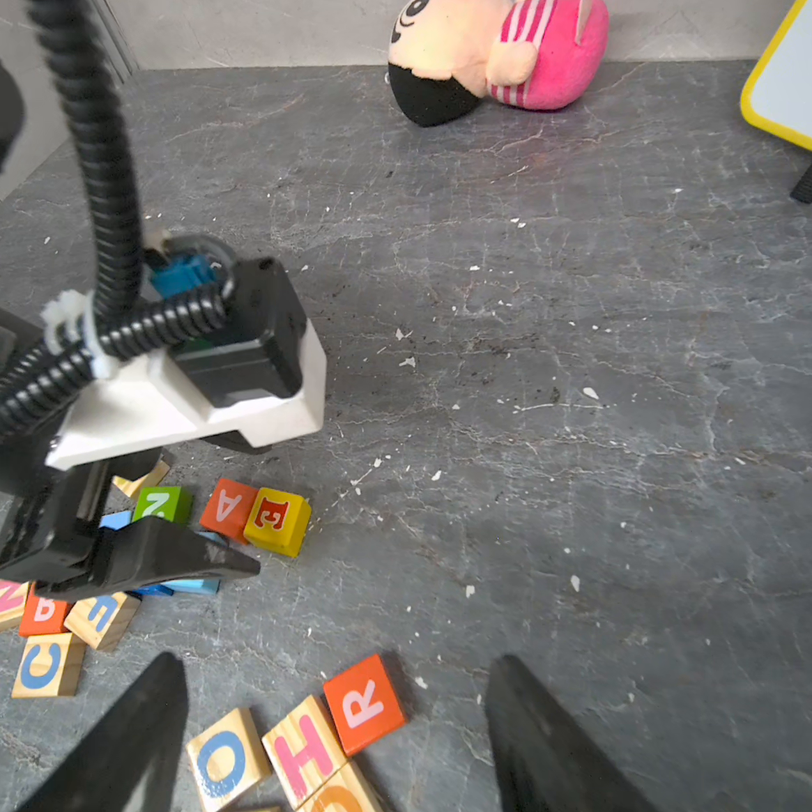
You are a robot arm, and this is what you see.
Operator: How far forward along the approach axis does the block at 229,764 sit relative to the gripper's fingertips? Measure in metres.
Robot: 0.061 metres
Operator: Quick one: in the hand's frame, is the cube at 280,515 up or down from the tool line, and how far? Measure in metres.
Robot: down: 0.083 metres
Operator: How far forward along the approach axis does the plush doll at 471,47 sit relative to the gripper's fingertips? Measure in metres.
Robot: 0.400 metres
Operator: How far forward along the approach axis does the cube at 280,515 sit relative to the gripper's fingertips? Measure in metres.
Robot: 0.150 metres
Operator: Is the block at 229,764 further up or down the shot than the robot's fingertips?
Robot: down
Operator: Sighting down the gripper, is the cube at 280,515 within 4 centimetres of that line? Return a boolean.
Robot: false
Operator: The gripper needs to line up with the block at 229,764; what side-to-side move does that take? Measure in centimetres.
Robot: left: 5.3 centimetres
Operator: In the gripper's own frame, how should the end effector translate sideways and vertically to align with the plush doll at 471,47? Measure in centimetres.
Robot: right: 10.1 centimetres; up: 16.2 centimetres
